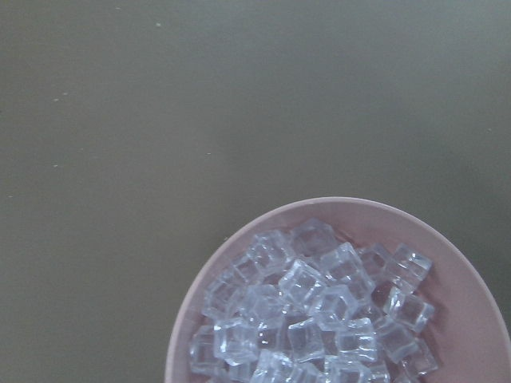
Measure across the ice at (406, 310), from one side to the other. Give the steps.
True size: about 2.1 cm
Edge pixels: (400, 322), (415, 296)
Size in the image = sqrt((415 - 400)^2 + (322 - 296)^2) = 30 px
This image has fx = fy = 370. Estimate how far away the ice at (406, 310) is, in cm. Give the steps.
Depth = focal length * true size / size in the image = 370 * 2.1 / 30 = 25.9 cm
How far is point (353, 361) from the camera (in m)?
0.243
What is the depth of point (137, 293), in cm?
29.9
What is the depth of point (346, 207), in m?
0.240
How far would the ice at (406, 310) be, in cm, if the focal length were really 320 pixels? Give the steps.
Depth = focal length * true size / size in the image = 320 * 2.1 / 30 = 22.4 cm
